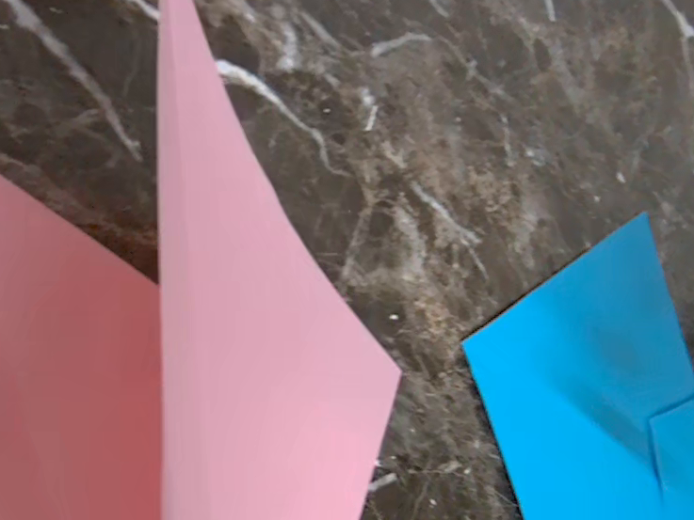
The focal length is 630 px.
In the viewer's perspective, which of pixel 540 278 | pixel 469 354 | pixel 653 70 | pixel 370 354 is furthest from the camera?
pixel 653 70

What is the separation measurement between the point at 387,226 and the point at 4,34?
0.17 metres

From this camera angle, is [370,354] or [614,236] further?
[614,236]

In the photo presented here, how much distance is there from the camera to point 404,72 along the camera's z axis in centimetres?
31.6

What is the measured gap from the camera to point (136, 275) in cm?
20.1

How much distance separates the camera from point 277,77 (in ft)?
0.86

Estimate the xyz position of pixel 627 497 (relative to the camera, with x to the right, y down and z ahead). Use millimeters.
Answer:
(143, 122, 375)

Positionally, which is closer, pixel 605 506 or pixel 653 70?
pixel 605 506

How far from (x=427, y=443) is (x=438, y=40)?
0.579 feet

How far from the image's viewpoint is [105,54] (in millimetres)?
211

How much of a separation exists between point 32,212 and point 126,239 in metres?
0.03

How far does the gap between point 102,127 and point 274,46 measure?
86 millimetres

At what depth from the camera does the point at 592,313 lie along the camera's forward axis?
1.260ft

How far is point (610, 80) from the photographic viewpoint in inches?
17.48

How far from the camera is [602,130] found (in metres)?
0.43

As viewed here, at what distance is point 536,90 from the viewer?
387 millimetres

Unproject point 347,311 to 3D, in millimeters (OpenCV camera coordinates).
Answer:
(-2, 20, 263)

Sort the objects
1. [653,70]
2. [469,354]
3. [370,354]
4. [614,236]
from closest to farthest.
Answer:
[370,354] < [469,354] < [614,236] < [653,70]

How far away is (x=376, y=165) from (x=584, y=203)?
15.6 centimetres

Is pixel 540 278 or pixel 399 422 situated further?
pixel 540 278

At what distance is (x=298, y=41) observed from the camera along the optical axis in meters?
0.27

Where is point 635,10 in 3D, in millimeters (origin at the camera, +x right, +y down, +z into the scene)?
(166, -138, 481)

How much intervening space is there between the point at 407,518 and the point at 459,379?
6.6cm
